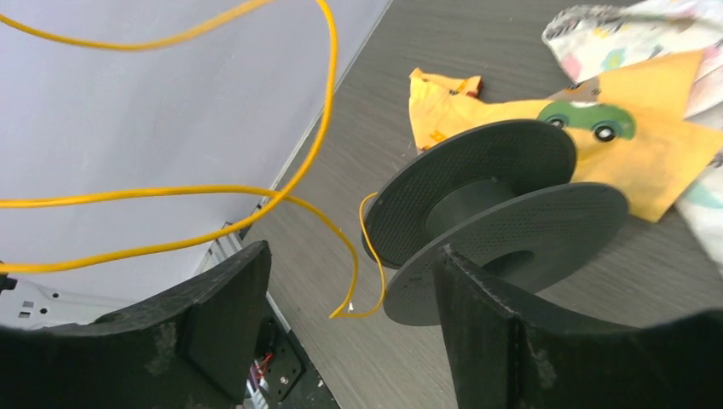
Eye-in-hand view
Between point 397,340 and the black spool at 499,213, which is at greater depth?
A. the black spool at 499,213
B. point 397,340
-> B. point 397,340
Point 175,276 vs point 601,256: is the first one farther from the camera?
A. No
B. Yes
-> B. Yes
Can you tell me which is farther away, point 387,86 or point 413,287?
A. point 387,86
B. point 413,287
-> A. point 387,86
depth of point 199,176
A. 1.788m
B. 1.144m
C. 0.733m
-> C. 0.733m
Depth estimate for point 136,95, please.
A. 0.608m
B. 0.423m
-> A. 0.608m
